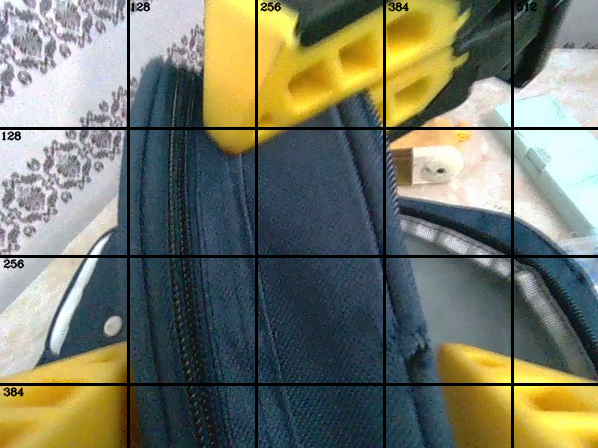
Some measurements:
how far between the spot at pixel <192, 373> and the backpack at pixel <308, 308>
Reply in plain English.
About 0.027 meters.
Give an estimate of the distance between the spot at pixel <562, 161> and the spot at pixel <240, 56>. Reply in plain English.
Around 0.398 meters.
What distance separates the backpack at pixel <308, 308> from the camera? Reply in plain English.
Roughly 0.081 meters.
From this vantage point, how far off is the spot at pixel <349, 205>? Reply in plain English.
It's 0.084 meters away.
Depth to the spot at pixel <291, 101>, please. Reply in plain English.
The spot at pixel <291, 101> sits about 0.085 meters away.
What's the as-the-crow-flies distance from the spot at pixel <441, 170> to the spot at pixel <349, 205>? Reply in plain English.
0.343 meters or so.
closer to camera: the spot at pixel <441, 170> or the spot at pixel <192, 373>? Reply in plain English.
It looks like the spot at pixel <192, 373> is nearer.
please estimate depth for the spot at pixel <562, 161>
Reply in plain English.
It's roughly 0.363 meters from the lens.
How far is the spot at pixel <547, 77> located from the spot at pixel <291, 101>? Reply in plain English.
That's roughly 0.546 meters.
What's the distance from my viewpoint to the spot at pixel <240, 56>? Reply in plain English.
It's roughly 0.081 meters from the lens.
